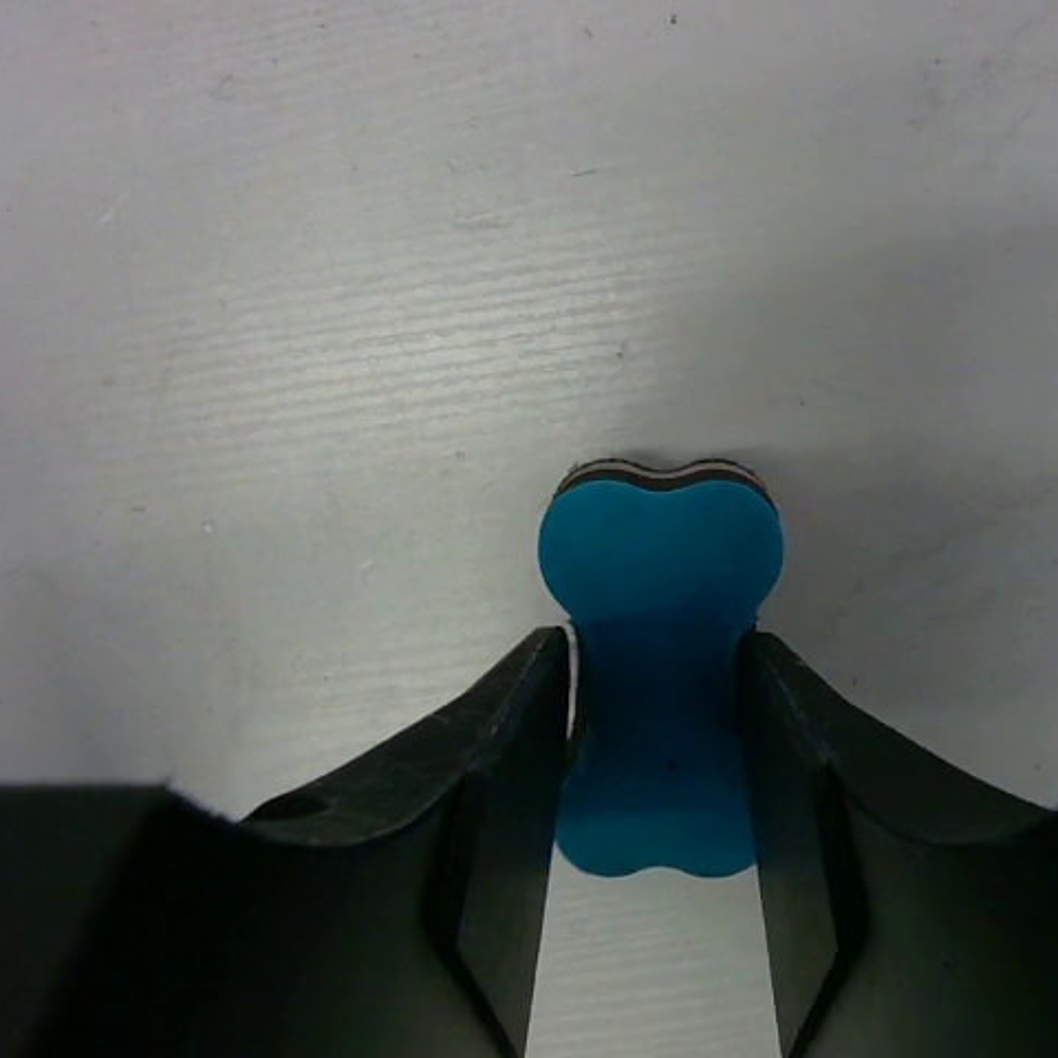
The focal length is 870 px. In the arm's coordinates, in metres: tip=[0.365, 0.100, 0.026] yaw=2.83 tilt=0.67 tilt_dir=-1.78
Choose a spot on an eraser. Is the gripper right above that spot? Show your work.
Eraser: at (660, 664)
Going straight down, the gripper lands at: (637, 635)
Offset right in the image ≈ 0.004 m
Offset up in the image ≈ -0.001 m
Image right, in the arm's axes = (cos(yaw), sin(yaw)) = (cos(2.83), sin(2.83)) = (-0.952, 0.307)
Image up, in the arm's axes = (-sin(yaw), cos(yaw)) = (-0.307, -0.952)
Move = offset right × image right + offset up × image up = 0.004 × (-0.952, 0.307) + (-0.001) × (-0.307, -0.952) = (-0.004, 0.002) m
New position = tip + move = (0.365, 0.100) + (-0.004, 0.002) = (0.361, 0.102) m
Length of the move = √((-0.004)² + 0.002²) = 0.004 m
Lined up (within 0.02 m)? 0.004 < 0.02, so yes
